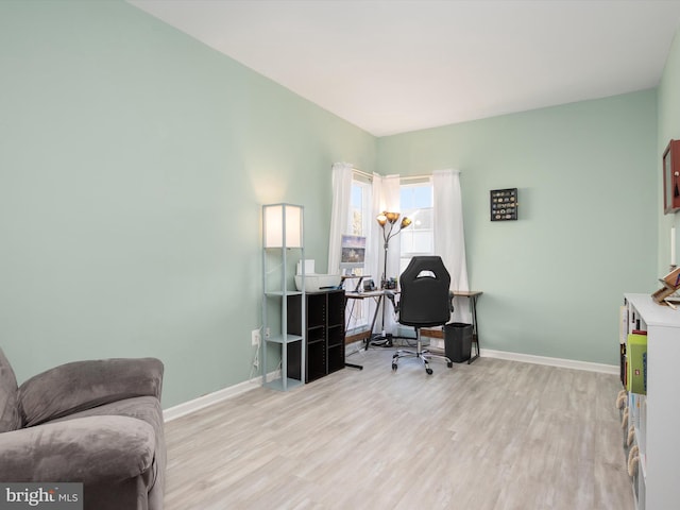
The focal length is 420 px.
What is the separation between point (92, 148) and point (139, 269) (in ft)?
2.63

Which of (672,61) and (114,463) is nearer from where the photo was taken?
(114,463)

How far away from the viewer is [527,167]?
4.64 m

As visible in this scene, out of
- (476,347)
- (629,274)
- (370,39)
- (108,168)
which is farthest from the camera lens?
(476,347)

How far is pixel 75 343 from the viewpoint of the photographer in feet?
8.00

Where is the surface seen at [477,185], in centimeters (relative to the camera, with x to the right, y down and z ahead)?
(164, -83, 495)

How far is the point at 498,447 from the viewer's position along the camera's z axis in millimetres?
2535

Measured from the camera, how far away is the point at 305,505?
194cm

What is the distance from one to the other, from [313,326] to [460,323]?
71.5 inches

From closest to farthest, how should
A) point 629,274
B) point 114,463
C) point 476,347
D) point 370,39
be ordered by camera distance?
point 114,463
point 370,39
point 629,274
point 476,347

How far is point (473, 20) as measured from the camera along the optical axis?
2887mm

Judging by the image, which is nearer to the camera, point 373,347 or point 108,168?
point 108,168

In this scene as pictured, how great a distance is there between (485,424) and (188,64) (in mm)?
3389

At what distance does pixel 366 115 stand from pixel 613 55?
7.92ft

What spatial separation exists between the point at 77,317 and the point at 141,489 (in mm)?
1464

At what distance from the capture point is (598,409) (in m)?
3.18

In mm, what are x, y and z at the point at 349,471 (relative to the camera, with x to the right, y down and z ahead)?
(49, 1174, 2254)

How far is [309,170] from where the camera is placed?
440 cm

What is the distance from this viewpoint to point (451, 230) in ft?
16.3

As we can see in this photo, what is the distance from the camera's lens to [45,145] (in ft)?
7.61

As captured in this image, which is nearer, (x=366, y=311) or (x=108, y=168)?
(x=108, y=168)

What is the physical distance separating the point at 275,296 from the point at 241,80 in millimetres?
1947

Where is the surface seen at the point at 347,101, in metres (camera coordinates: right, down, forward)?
(0.08, -1.63, 4.42)
